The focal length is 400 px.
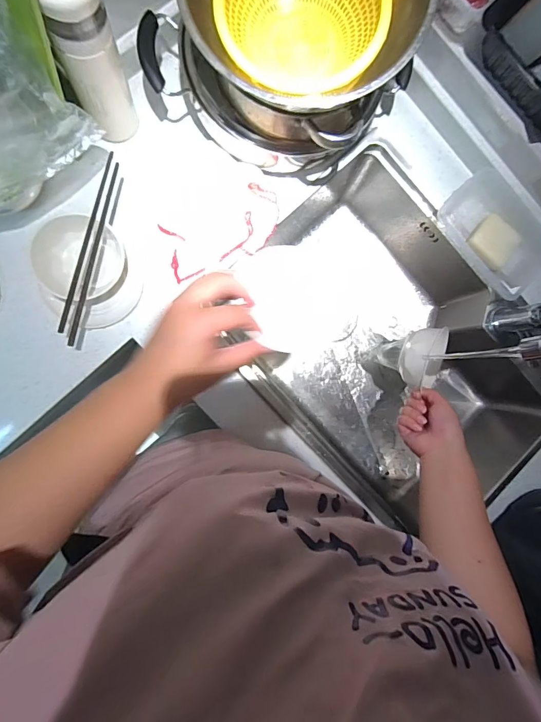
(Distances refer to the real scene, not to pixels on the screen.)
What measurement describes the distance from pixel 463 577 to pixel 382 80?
1.779 feet

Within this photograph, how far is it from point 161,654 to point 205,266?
1.618 ft

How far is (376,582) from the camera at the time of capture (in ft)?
0.934

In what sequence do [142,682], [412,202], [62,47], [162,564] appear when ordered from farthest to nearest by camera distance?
1. [412,202]
2. [62,47]
3. [162,564]
4. [142,682]

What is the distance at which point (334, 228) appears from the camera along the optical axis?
2.667ft

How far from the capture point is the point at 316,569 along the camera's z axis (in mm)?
260

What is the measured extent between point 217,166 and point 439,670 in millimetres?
635

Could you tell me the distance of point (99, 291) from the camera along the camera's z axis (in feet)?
1.934

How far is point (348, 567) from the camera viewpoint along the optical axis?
28.5 cm

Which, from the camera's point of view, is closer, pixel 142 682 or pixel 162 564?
pixel 142 682

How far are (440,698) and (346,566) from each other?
0.307 feet

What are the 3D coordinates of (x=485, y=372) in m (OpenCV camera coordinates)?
(0.467, 0.025, 0.822)

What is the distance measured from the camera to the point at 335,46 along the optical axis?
1.602 feet

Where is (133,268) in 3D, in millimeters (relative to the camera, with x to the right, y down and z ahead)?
(-195, -135, 593)

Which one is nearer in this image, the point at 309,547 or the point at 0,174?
the point at 309,547

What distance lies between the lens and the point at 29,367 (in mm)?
594

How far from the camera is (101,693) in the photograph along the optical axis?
16.4cm

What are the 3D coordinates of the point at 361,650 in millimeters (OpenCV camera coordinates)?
(50, 156, 215)

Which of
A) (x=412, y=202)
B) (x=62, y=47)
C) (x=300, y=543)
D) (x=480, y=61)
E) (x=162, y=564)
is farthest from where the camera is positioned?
(x=412, y=202)

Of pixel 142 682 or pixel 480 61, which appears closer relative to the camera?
pixel 142 682

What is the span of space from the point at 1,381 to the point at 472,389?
2.763 ft

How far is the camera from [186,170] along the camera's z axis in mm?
611

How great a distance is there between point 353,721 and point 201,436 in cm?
44.2
